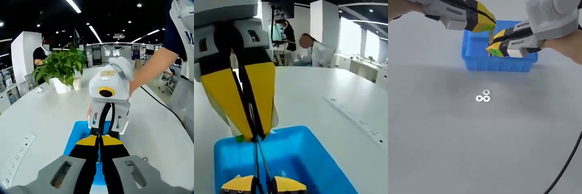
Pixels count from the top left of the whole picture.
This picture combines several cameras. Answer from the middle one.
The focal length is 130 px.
**Question:** How far does the spot at pixel (319, 18) lie from the point of view of this shot? Answer in a sentence.
**Answer:** In this image, the depth of the spot at pixel (319, 18) is roughly 335.7 centimeters.

**Question:** closer one? the spot at pixel (248, 94) / the spot at pixel (336, 87)
Answer in a sentence.
**Answer:** Between the spot at pixel (248, 94) and the spot at pixel (336, 87), the one that comes first in depth is the spot at pixel (248, 94).

**Question:** From the camera, how far is the spot at pixel (331, 162)? Answer in a sentence.
**Answer:** The camera is separated from the spot at pixel (331, 162) by 12.4 centimeters.

**Question:** At what distance from the camera does the spot at pixel (246, 73) appear? Answer in a sentence.
**Answer:** In this image, the depth of the spot at pixel (246, 73) is roughly 8.2 centimeters.

**Question:** Is the spot at pixel (235, 163) more in the foreground than the spot at pixel (349, 54)? (yes/no)
**Answer:** yes

